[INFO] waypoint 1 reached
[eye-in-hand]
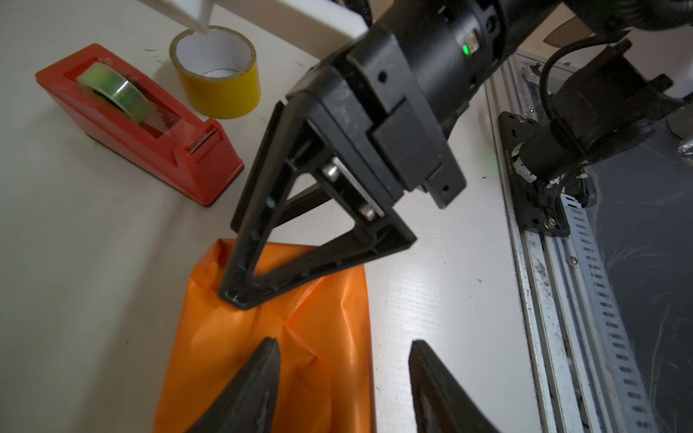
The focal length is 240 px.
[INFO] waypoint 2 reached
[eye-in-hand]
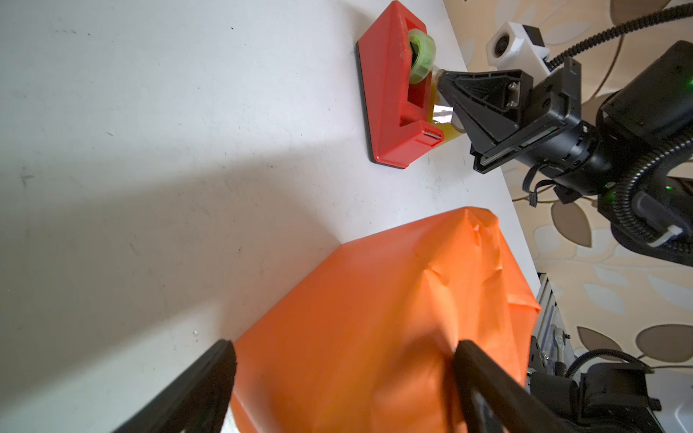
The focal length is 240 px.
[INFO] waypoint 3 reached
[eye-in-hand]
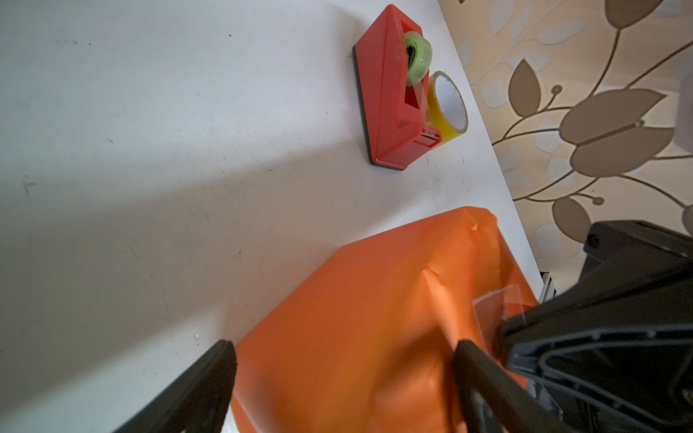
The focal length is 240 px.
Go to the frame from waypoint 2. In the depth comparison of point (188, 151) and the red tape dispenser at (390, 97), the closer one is point (188, 151).
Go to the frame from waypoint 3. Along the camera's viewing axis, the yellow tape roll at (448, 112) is 34 centimetres out.
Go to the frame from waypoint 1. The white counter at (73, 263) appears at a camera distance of 21 centimetres.
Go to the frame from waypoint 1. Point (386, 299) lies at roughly 25 centimetres from the camera.
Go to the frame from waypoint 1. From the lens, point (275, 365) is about 9 centimetres away.
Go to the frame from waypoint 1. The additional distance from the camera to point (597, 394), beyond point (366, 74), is 18 centimetres.
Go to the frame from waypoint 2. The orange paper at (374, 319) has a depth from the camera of 10 centimetres.
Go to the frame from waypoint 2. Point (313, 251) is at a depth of 21 centimetres.
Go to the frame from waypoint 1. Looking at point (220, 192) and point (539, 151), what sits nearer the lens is point (220, 192).
